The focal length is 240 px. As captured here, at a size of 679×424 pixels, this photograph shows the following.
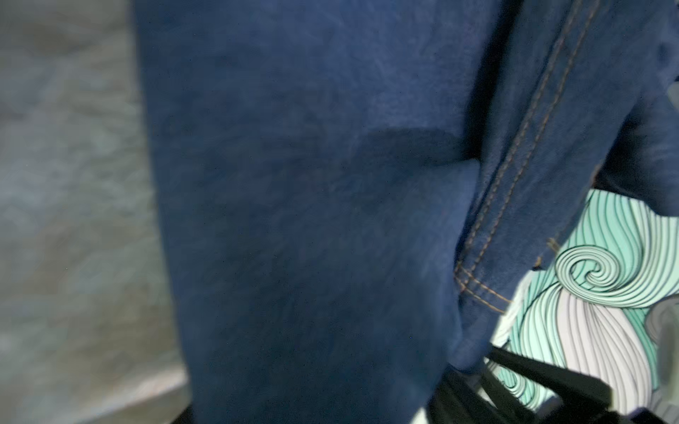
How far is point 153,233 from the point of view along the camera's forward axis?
61 millimetres

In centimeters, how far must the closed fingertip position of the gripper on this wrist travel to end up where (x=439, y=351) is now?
4.3

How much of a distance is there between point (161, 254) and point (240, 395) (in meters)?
0.045

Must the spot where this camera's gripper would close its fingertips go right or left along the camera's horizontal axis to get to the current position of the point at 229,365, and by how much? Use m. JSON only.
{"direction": "left", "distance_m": 0.032}

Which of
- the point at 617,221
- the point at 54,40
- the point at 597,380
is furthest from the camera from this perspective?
the point at 617,221

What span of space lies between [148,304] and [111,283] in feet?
0.035

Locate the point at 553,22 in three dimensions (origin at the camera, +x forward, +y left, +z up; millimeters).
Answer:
(92, -84, 70)

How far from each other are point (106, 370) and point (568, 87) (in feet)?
0.597

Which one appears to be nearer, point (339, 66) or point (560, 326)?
point (339, 66)

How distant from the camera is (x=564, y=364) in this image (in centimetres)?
57.0

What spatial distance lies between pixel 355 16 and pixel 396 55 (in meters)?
0.017

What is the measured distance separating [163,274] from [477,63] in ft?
0.438

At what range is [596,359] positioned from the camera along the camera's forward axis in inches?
21.14

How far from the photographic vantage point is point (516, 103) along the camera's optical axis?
101mm

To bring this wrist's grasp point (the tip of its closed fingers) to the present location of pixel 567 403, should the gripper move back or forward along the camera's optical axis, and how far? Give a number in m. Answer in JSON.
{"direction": "forward", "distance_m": 0.053}

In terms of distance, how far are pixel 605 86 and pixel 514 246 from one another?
6.9 centimetres

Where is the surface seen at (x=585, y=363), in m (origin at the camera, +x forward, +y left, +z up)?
(0.547, -0.578, -0.319)

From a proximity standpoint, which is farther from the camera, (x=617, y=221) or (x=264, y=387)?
(x=617, y=221)

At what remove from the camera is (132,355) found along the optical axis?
0.223 feet

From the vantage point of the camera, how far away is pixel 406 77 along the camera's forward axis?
0.076 m

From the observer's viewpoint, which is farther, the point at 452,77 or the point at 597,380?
the point at 597,380

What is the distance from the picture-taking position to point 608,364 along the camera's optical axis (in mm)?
526

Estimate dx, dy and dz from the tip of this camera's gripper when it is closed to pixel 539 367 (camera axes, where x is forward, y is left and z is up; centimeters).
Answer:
(5.9, -13.3, -4.2)

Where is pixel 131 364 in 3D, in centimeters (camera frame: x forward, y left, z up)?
(6.8, 5.9, -4.0)

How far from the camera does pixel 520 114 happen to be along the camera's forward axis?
10.1 centimetres

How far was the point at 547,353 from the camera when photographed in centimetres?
59.5

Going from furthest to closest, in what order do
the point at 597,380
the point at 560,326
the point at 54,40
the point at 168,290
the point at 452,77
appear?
the point at 560,326 > the point at 597,380 > the point at 452,77 > the point at 168,290 > the point at 54,40
